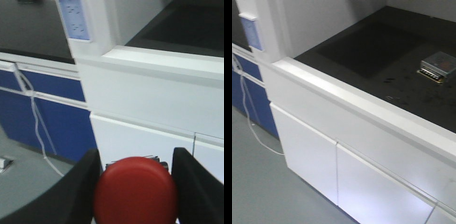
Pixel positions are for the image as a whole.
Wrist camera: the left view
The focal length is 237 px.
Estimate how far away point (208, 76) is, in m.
0.552
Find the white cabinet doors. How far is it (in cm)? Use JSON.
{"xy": [148, 139], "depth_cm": 78.8}
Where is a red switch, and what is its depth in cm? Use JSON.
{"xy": [134, 194], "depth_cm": 9.1}
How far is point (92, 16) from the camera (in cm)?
57.9
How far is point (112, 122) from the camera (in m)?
0.807
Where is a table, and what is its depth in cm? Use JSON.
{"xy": [196, 64], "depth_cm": 56.3}
